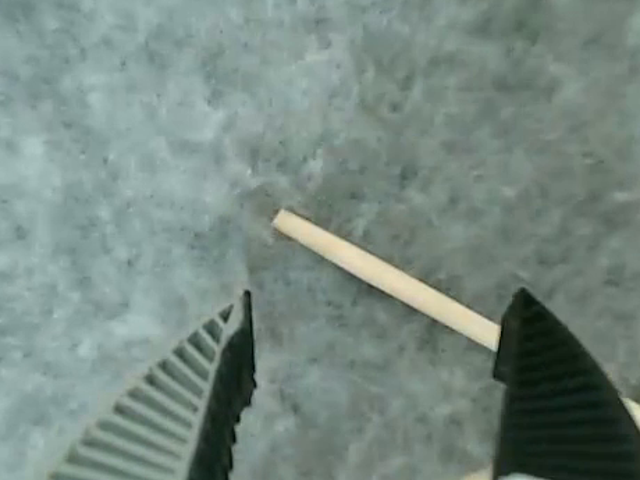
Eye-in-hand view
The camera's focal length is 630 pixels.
(1) Report the depth value at the spot at pixel 384,394. In millimetres, please.
Solution: Around 152 mm
(2) How far is the spot at pixel 384,394 located from the spot at pixel 310,370, in millimetres?
Solution: Around 19 mm
(3) what is distance of the spot at pixel 77,0 to the camera
In millimetres, please.
Solution: Around 123 mm
(4) How far into the scene is the spot at pixel 379,157, counting from the camera, in millimetres?
Solution: Around 138 mm
(5) How far away from the viewer does the spot at pixel 530,35 sit, in millimetres?
Solution: Around 134 mm
